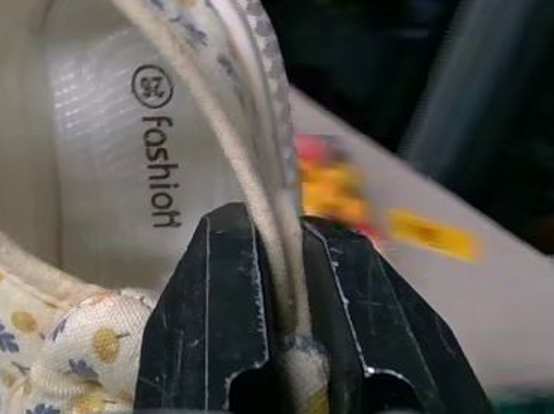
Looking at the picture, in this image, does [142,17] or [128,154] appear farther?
[128,154]

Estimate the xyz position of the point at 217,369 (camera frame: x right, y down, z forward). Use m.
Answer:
(-0.006, 0.017, 0.061)

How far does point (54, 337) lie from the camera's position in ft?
0.293

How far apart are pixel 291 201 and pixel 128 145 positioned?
0.044 meters

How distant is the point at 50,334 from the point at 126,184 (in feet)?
0.146

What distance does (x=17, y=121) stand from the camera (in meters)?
0.119

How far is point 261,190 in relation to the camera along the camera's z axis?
9.0 centimetres

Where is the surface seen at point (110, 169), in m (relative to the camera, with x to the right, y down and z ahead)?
(-0.037, -0.008, 0.129)

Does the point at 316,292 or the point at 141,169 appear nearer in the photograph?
the point at 316,292

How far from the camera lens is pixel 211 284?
7.2 centimetres

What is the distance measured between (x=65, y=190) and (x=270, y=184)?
5.2 cm

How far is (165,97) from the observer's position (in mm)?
125

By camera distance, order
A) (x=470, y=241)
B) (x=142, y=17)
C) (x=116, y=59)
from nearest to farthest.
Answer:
(x=142, y=17)
(x=116, y=59)
(x=470, y=241)

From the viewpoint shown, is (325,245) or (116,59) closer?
(325,245)

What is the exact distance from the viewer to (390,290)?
75mm

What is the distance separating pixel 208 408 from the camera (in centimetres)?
6.0

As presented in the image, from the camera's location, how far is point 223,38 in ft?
0.353

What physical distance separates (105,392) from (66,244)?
0.053m

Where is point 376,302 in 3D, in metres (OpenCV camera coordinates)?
(0.012, 0.011, 0.072)

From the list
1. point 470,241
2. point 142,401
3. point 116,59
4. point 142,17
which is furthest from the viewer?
point 470,241

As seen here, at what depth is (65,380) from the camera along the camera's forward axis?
0.090 metres
